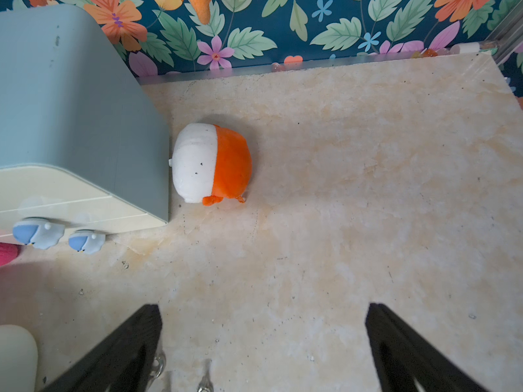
Give the two-axis move, ignoring depth, that centers the gripper on the orange-white plush at <211, 161>. (in mm) No need to be exact. Say it as you would aloud.
Forty-seven millimetres left, then ten millimetres up
Ignoring left-right and up-down, how far ahead of the fingers along the tool axis is the orange-white plush at <211, 161> in mm? No need to be exact. Say it as you would aloud.
One hundred sixty-five millimetres
